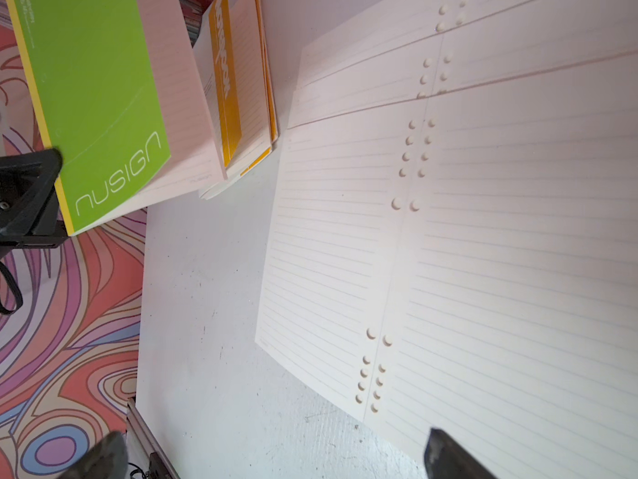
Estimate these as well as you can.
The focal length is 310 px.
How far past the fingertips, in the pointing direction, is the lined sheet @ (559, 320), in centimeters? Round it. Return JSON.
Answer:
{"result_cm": 6}
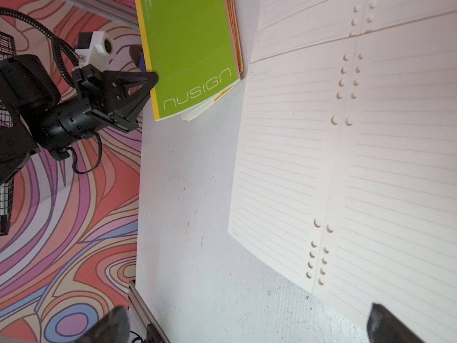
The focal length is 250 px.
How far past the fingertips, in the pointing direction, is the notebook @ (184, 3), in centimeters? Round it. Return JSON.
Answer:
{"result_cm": 39}
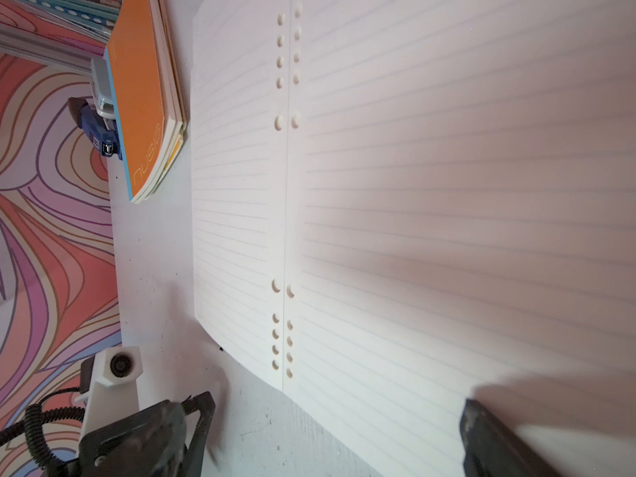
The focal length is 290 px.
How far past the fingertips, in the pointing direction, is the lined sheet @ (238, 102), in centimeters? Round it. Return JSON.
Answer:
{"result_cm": 16}
